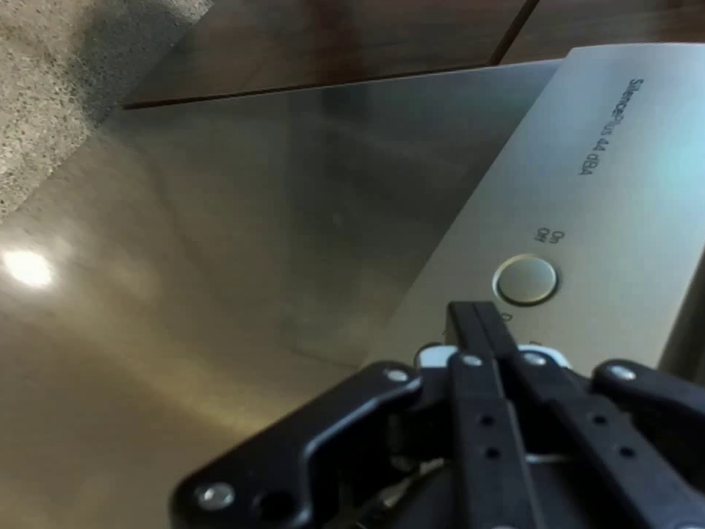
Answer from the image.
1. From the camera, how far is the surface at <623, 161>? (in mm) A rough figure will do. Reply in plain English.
Roughly 206 millimetres from the viewpoint.
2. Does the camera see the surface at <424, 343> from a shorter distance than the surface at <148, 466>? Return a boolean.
True
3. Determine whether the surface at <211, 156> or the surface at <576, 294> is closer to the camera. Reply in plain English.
It looks like the surface at <576, 294> is nearer.
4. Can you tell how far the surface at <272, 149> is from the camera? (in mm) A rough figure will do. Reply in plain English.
Somewhere near 399 millimetres.
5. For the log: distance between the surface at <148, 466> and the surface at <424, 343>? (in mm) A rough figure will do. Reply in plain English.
Just about 156 millimetres.
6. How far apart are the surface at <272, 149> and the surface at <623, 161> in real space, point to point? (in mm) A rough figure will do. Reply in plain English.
My estimate is 258 millimetres.
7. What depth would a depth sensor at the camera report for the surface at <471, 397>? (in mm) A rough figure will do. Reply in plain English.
The depth is 105 millimetres.
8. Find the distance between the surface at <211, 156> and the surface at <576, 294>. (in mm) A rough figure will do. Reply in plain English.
About 351 millimetres.
